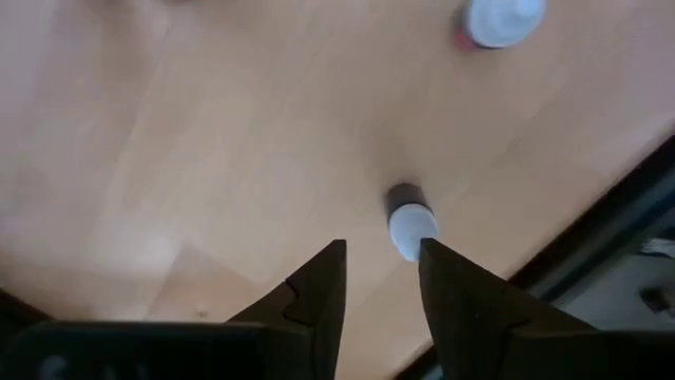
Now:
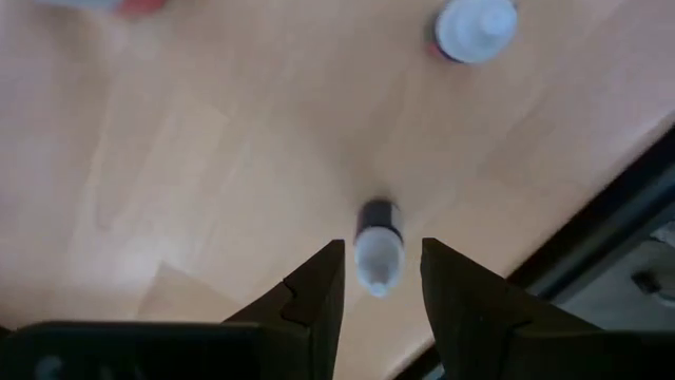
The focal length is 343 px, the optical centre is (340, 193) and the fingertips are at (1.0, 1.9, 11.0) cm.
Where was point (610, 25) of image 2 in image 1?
[626, 22]
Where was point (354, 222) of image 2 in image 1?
[381, 204]
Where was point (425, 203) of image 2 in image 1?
[448, 188]
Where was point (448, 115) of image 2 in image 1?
[471, 103]
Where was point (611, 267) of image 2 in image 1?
[615, 272]
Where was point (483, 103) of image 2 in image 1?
[504, 93]
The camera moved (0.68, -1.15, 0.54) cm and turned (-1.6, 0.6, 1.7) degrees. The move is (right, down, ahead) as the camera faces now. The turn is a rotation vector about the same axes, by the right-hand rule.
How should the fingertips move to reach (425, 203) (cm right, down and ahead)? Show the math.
Same point in image 1: (448, 188)
Lens distortion: small
With the camera's turn undone = (448, 188) rotated by (1.6, -0.6, -1.7) degrees = (444, 175)
Parallax in y = 175 - 203 = -28 px
Pixels from centre = 175 - 193 = -18 px
Depth = (focal length * move down - pixels from centre * move ahead) / parallax = (343 * (-1.15) - (-18) * 0.54) / (-28) = (-394.45 - (-9.72)) / (-28) = -384.73 / (-28) = 13.7 cm
Right of the camera = (x - centre x) * depth / focal length = (425 - 340) * 13.7 / 343 = 3.4 cm
Down from the camera = (y - centre y) * depth / focal length = (203 - 193) * 13.7 / 343 = 0.4 cm
From the fingertips = (right, down, depth) - fingertips = (3.4, 0.4, 13.7) - (1.0, 1.9, 11.0) = (2.4, -1.5, 2.7) cm
Would closing now pinch that exact spot? no
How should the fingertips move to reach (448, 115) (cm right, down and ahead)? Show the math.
Same point in image 1: (471, 103)
Lens distortion: small
With the camera's turn undone = (471, 103) rotated by (1.6, -0.6, -1.7) degrees = (465, 89)
Parallax in y = 89 - 115 = -26 px
Pixels from centre = 89 - 193 = -104 px
Depth = (focal length * move down - pixels from centre * move ahead) / parallax = (343 * (-1.15) - (-104) * 0.54) / (-26) = (-394.45 - (-56.16)) / (-26) = -338.29 / (-26) = 13.0 cm
Right of the camera = (x - centre x) * depth / focal length = (448 - 340) * 13.0 / 343 = 4.1 cm
Down from the camera = (y - centre y) * depth / focal length = (115 - 193) * 13.0 / 343 = -3.0 cm
From the fingertips = (right, down, depth) - fingertips = (4.1, -3.0, 13.0) - (1.0, 1.9, 11.0) = (3.1, -4.9, 2.0) cm
Would closing now pinch that exact spot? no
